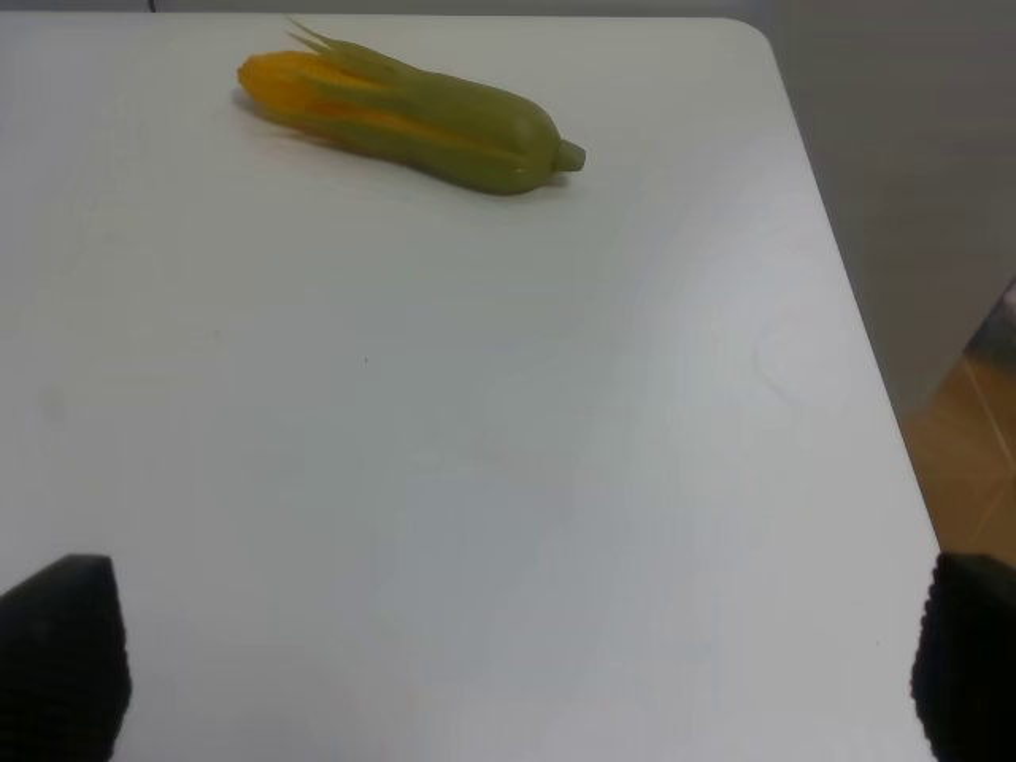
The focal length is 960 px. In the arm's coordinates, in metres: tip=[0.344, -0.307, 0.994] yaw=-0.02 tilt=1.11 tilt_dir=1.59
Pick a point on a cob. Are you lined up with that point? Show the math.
Cob: pixel (410, 115)
Spot straight below the gripper: below the picture
Gap right in the picture ≈ -0.058 m
Gap up in the picture ≈ 0.393 m
Picture right, in the arm's axes = (cos(yaw), sin(yaw)) = (cos(-0.02), sin(-0.02)) = (1.000, -0.020)
Picture up, in the arm's axes = (-sin(yaw), cos(yaw)) = (0.020, 1.000)
Move = gap right · picture right + gap up · picture up = -0.058 · (1.000, -0.020) + 0.393 · (0.020, 1.000) = (-0.050, 0.394) m
Target = tip + move = (0.344, -0.307) + (-0.050, 0.394) = (0.294, 0.087) m
Length of the move = √((-0.050)² + 0.394²) = 0.397 m
Lined up (within 0.02 m)? 0.397 ≥ 0.02, so no
